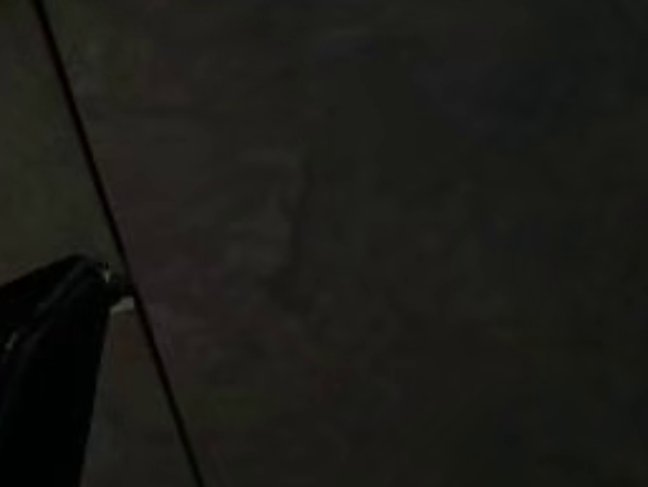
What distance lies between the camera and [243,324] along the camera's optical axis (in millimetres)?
457

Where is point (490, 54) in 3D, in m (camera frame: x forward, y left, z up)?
(0.391, -0.064, 0.074)

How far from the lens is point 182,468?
50.8 cm

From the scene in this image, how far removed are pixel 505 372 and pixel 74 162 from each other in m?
0.258

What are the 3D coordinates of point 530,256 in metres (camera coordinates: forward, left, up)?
(0.476, -0.096, -0.005)

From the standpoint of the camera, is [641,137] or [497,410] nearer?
[641,137]

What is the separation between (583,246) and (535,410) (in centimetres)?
11.5

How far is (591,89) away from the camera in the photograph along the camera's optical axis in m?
0.416

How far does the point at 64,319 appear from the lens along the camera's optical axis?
0.096 metres

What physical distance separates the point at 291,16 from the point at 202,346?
0.549 feet

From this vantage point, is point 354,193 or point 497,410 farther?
point 497,410

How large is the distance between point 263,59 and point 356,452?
0.808ft

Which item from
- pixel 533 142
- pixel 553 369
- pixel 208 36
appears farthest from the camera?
pixel 553 369

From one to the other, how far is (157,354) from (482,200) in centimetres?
15.8

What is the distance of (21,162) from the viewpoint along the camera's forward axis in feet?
1.218

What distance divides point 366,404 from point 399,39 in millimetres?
209

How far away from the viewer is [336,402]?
50.8cm

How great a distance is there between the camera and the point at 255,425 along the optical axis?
0.504m

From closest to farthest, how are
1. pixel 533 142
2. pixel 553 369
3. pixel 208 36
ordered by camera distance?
pixel 208 36
pixel 533 142
pixel 553 369

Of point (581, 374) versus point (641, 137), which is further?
point (581, 374)

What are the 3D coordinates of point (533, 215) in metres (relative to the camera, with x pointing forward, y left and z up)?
(0.458, -0.094, 0.013)

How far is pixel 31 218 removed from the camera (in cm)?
38.9

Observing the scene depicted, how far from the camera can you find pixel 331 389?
1.645 ft
